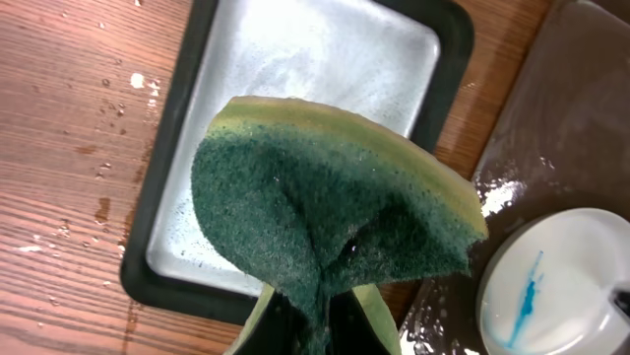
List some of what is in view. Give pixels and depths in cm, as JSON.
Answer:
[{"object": "plate", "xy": [551, 286], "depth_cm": 32.1}, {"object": "sponge", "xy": [334, 207], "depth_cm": 7.2}, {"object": "silver tray", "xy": [295, 58], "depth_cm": 24.2}]

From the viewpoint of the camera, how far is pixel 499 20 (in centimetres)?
26.7

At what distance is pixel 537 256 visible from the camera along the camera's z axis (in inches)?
12.19

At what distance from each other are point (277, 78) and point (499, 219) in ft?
0.79

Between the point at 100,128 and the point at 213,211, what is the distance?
21.6 cm

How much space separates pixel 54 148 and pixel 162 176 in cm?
8.0

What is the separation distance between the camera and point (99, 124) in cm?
23.5

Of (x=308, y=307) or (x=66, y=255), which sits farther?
(x=66, y=255)

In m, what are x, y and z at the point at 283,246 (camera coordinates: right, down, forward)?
(-0.007, 0.016, 0.074)

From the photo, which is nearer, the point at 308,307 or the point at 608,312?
the point at 308,307

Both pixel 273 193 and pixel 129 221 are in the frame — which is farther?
pixel 129 221

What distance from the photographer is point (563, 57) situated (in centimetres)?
27.9

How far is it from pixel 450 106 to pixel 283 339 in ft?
0.80

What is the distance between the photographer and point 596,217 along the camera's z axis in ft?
1.01

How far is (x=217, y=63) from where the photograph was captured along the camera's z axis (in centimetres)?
23.5

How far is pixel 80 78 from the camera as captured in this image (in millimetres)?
228

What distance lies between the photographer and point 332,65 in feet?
0.81

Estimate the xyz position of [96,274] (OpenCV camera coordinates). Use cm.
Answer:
(-17.7, 7.8, 25.5)
